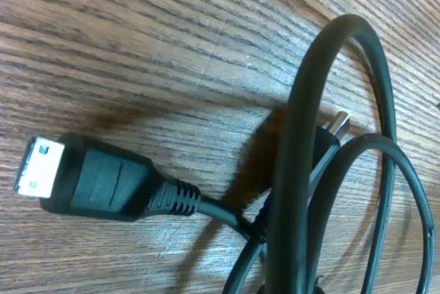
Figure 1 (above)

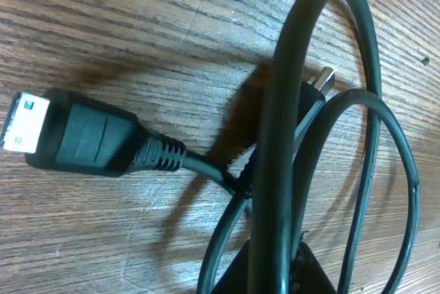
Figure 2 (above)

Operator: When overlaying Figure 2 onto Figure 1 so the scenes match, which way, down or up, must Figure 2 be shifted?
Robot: down
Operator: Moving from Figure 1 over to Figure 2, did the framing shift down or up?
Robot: down
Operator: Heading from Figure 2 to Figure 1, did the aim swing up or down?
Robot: up
